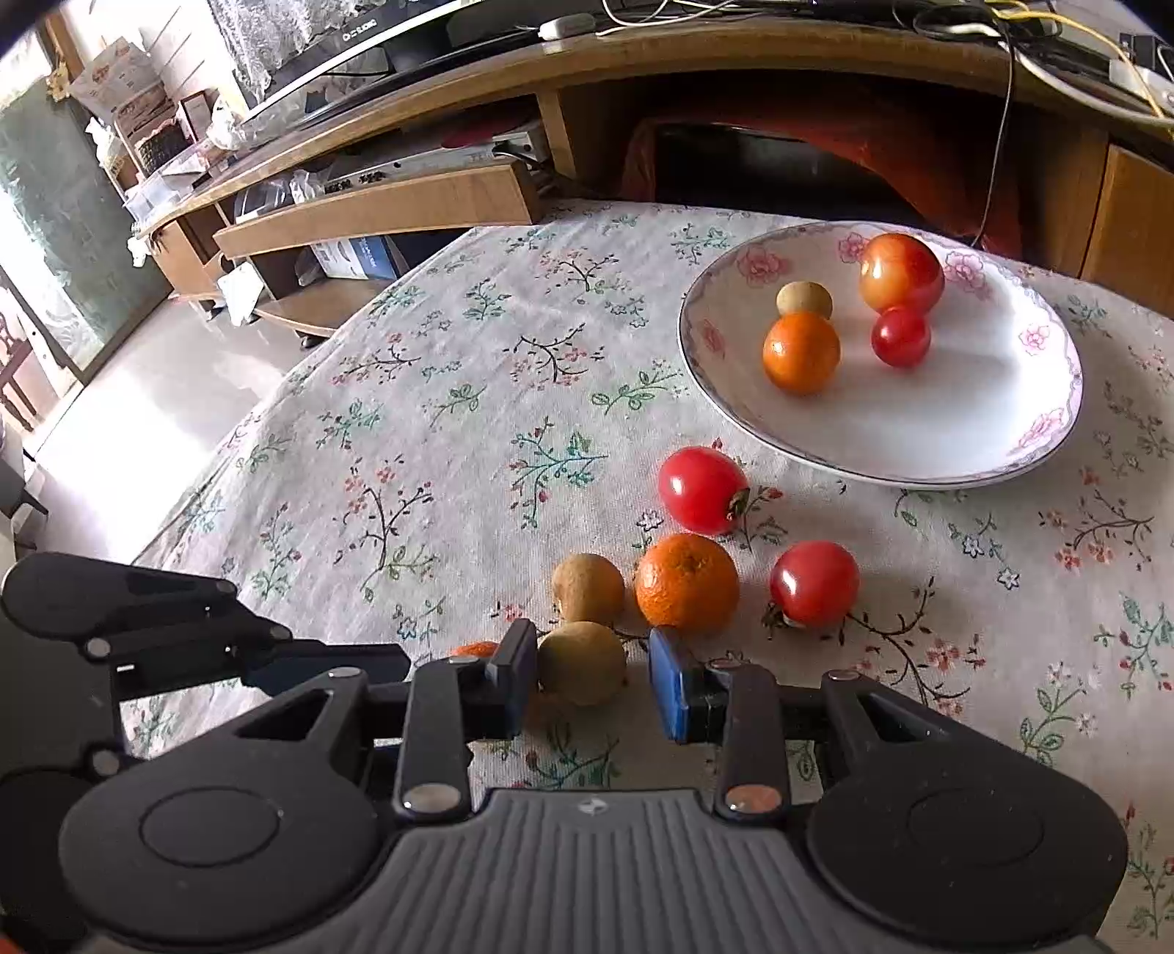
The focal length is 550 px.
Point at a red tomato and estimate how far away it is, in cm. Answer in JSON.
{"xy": [703, 485], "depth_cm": 17.8}
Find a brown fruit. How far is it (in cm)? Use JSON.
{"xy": [588, 584], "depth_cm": 17.2}
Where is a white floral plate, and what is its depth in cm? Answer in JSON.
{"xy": [992, 398], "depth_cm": 18.3}
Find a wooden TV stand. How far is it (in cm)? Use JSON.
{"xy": [580, 81], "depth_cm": 30.6}
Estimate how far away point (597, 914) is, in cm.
3.8
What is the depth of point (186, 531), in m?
0.26
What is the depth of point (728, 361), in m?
0.22
